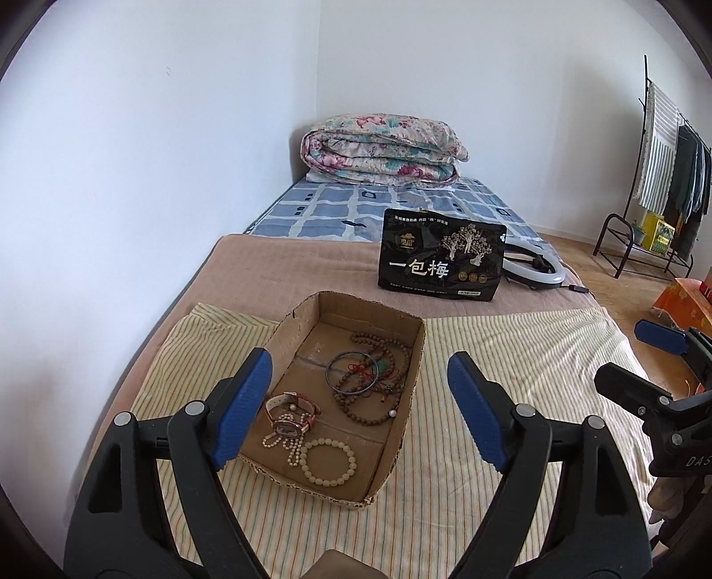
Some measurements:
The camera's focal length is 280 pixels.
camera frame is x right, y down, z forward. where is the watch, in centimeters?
(-7.8, 15.8, 29.8)
